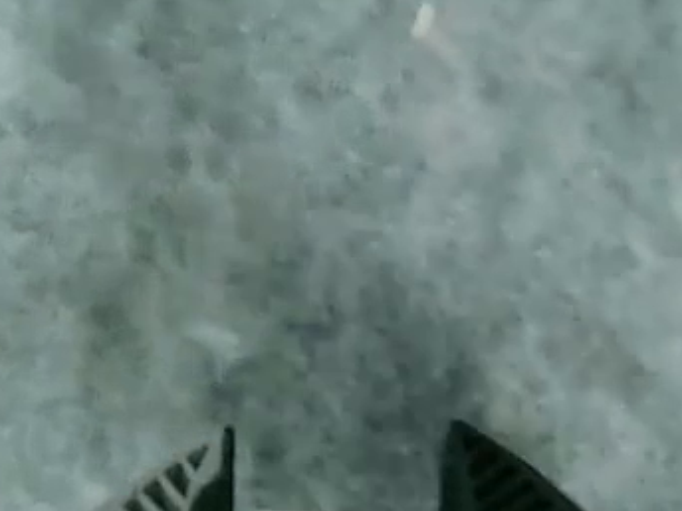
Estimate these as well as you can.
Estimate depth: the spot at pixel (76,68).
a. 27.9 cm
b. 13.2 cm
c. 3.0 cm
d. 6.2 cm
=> b
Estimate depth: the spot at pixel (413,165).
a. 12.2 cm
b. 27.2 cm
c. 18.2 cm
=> a
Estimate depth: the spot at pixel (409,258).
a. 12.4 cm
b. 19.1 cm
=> a
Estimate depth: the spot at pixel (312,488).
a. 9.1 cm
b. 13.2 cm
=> b
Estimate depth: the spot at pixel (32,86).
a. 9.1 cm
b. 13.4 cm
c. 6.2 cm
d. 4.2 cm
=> b
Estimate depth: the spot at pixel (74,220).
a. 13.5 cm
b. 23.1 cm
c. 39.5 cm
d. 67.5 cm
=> a
